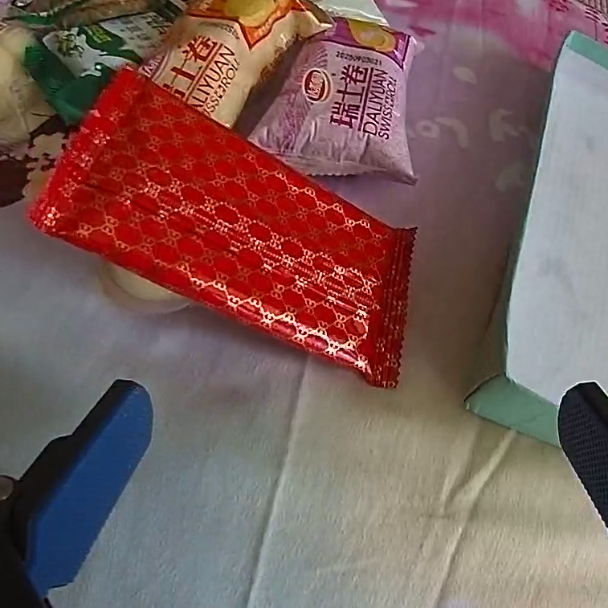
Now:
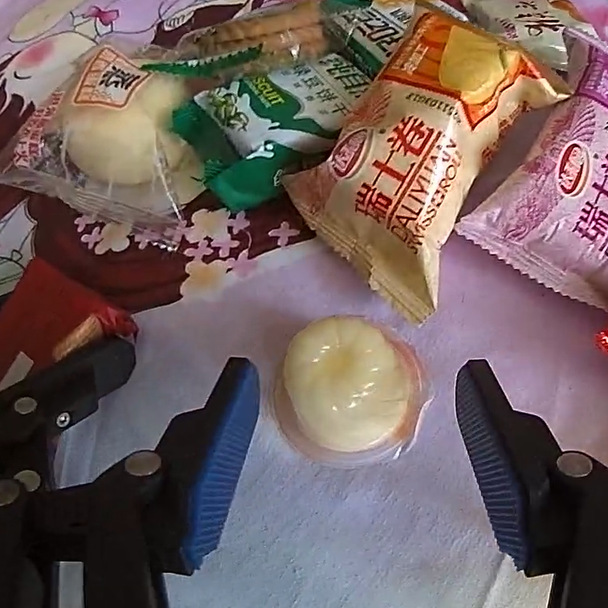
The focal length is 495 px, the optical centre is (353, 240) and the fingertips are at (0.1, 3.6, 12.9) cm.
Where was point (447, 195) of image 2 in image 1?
[228, 90]
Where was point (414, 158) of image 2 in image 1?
[201, 63]
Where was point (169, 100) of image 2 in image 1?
[23, 42]
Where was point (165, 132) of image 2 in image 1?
[18, 67]
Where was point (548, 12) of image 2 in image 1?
out of view
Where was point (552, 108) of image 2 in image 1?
[305, 44]
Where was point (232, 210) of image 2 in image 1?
[66, 128]
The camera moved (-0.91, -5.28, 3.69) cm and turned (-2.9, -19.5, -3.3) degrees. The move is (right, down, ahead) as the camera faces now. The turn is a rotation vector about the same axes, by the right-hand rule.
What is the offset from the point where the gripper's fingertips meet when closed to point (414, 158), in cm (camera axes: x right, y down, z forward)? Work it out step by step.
Match in image 1: (201, 63)
Lens distortion: too large to triangulate
Depth ~ 13.6 cm
Right of the camera = (x - centre x) * depth / focal length = (414 - 353) * 13.6 / 495 = 1.7 cm
Down from the camera = (y - centre y) * depth / focal length = (158 - 240) * 13.6 / 495 = -2.3 cm
Offset = (right, down, depth) - fingertips = (1.7, -2.3, 13.6) - (0.1, 3.6, 12.9) = (1.6, -5.9, 0.7) cm
Between the fingers? no
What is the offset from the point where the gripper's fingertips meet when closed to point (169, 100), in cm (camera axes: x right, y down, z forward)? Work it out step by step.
Match in image 1: (23, 42)
Lens distortion: too large to triangulate
Depth ~ 17.0 cm
Right of the camera ~ -6.8 cm
Down from the camera ~ -5.2 cm
Offset = (right, down, depth) - fingertips = (-6.8, -5.2, 17.0) - (0.1, 3.6, 12.9) = (-6.9, -8.8, 4.1) cm
Between the fingers? no
